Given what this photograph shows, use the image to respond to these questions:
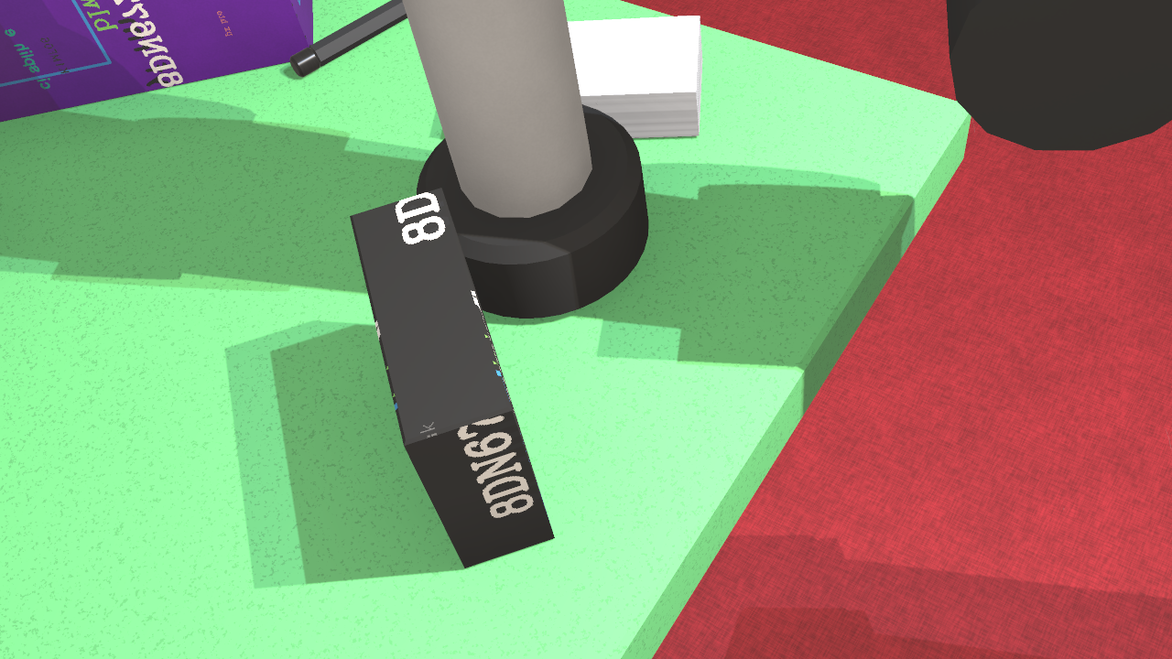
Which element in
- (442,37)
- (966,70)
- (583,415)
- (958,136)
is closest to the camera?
(966,70)

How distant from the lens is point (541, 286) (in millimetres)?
352

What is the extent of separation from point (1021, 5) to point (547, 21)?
12.3 centimetres

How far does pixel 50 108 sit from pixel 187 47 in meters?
0.066

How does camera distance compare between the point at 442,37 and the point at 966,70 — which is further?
the point at 442,37

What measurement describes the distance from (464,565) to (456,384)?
0.068 m

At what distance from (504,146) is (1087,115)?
15.4 cm

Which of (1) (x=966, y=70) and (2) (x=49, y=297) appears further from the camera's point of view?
(2) (x=49, y=297)

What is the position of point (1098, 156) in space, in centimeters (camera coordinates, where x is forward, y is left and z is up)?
(129.2, -58.5, 19.7)

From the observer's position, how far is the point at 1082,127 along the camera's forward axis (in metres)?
0.254

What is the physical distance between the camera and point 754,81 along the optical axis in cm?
42.5

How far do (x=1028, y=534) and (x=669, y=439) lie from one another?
0.806m

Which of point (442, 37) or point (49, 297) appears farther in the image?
point (49, 297)

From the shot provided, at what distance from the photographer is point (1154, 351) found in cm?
112.9

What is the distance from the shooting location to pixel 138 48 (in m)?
0.451

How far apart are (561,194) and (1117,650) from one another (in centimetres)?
82.5

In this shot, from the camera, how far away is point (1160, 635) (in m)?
0.960

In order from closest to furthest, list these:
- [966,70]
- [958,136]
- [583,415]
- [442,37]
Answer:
[966,70]
[442,37]
[583,415]
[958,136]

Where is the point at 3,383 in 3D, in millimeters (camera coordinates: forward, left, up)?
(383, 197, -18)

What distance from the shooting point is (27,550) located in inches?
13.44

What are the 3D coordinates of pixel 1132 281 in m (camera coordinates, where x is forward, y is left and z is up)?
(1.182, -0.571, 0.050)

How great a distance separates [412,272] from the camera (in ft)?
0.974

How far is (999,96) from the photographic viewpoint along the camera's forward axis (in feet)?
0.823
